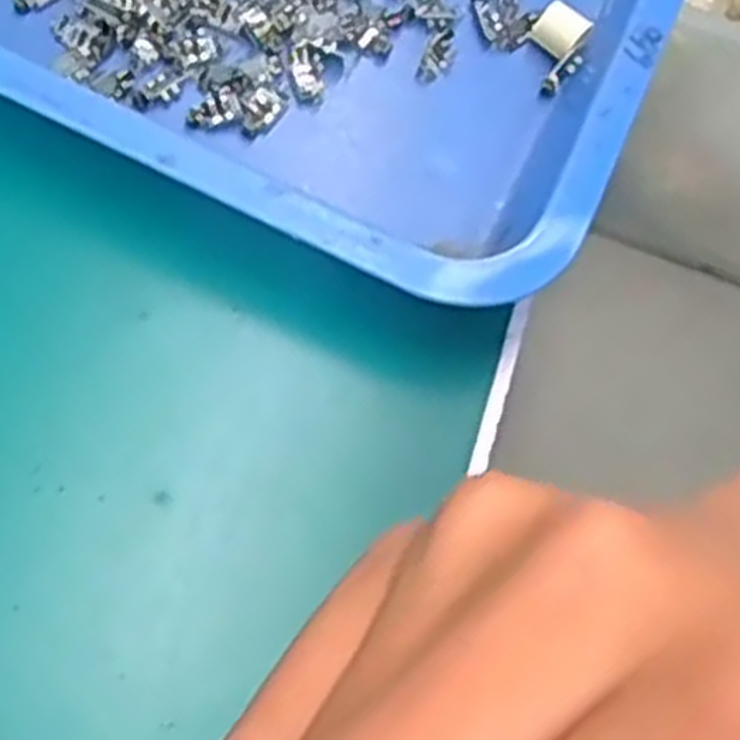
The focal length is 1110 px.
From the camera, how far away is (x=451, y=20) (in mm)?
458

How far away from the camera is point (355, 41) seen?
1.451 ft

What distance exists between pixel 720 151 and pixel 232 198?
921 millimetres

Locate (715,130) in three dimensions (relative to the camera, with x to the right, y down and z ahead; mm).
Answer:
(350, -245, 1144)

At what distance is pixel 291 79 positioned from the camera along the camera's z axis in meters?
0.432

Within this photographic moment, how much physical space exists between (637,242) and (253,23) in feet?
3.293

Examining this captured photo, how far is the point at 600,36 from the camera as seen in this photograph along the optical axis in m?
0.458

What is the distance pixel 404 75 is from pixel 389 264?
4.44 inches

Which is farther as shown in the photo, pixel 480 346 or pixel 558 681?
pixel 480 346

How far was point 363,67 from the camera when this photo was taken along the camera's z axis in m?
0.442

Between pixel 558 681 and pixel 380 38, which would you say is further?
pixel 380 38

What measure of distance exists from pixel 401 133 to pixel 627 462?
76.9 cm

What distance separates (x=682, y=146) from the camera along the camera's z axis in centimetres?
118.9

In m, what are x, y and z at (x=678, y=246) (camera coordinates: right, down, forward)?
(0.369, -0.151, 1.365)

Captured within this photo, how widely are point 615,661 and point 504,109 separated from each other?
354 millimetres

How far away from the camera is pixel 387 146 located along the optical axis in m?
0.437

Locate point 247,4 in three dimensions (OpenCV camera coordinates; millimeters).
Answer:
(-49, -148, 437)

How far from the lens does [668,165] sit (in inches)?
48.38

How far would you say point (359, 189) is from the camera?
0.429 m
